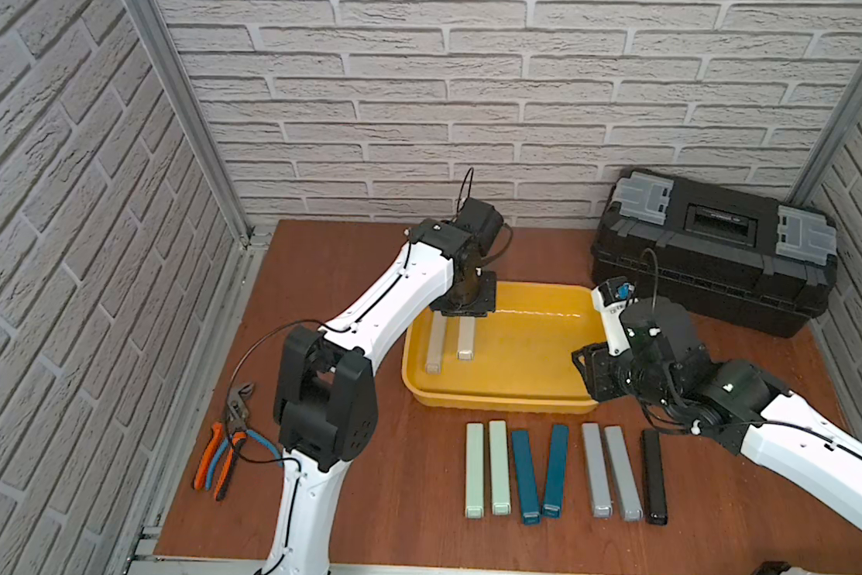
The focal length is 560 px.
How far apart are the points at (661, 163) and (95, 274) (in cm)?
100.3
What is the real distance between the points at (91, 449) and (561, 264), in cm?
85.7
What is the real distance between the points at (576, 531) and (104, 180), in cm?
86.4
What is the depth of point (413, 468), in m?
0.90
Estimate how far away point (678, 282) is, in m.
1.01
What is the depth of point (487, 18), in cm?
91.3
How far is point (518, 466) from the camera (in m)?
0.88
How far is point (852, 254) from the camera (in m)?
1.03
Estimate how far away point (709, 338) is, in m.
1.08
